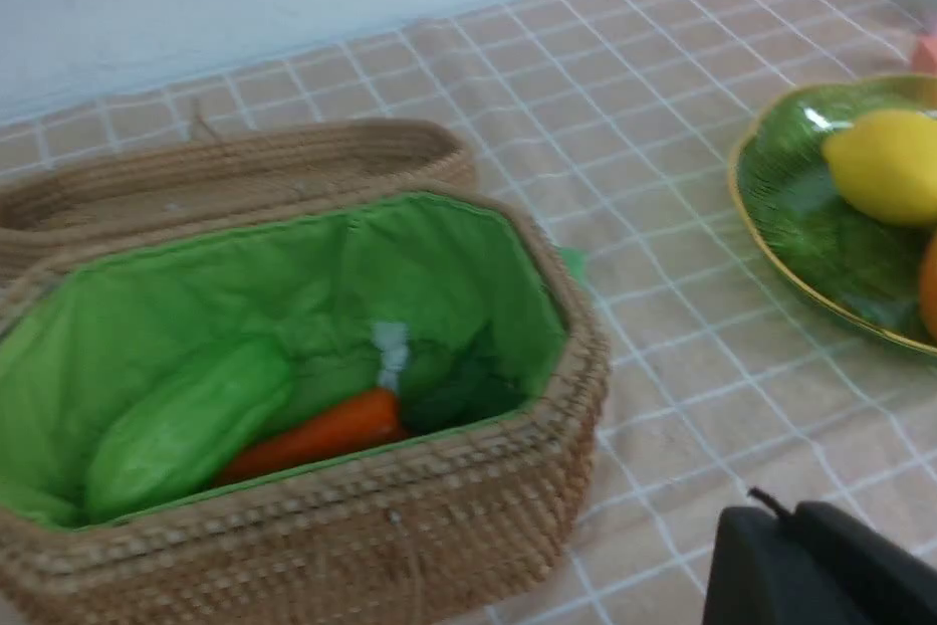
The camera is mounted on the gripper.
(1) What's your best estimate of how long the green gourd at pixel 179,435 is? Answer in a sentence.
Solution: In the real world, the longest dimension of the green gourd at pixel 179,435 is about 0.123 metres.
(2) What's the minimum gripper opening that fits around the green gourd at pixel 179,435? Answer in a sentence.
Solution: The green gourd at pixel 179,435 has a width of 0.049 metres.
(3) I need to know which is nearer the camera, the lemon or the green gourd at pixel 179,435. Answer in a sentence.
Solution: Looking at the lemon and the green gourd at pixel 179,435, what sits nearer the lens is the green gourd.
